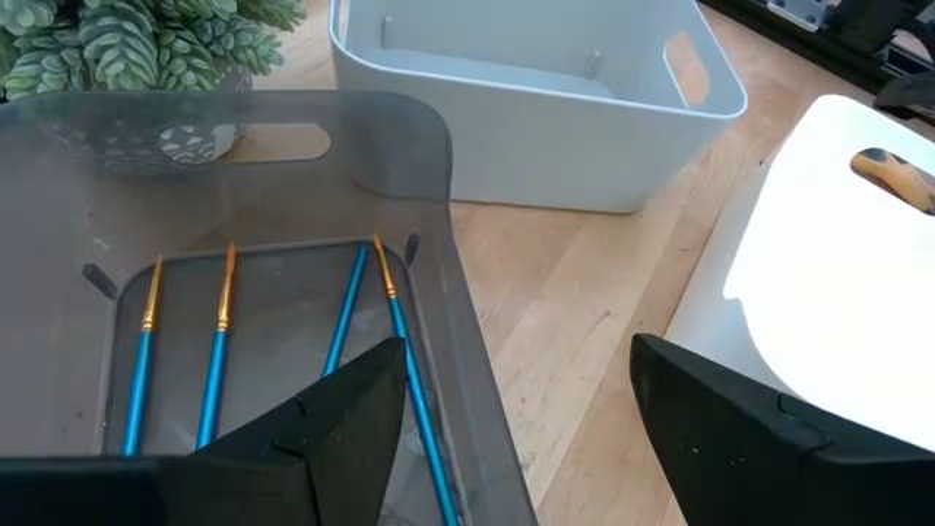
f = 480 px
The vertical direction in the picture that takes the green plant at [79, 44] to the thin blue brush at [339, 338] is down.
In order to be centred horizontally, the green plant at [79, 44] would have to be shifted to the right.
To place the thin blue brush at [339, 338] at the green plant at [79, 44], the robot would have to move it horizontally to the left in the image.
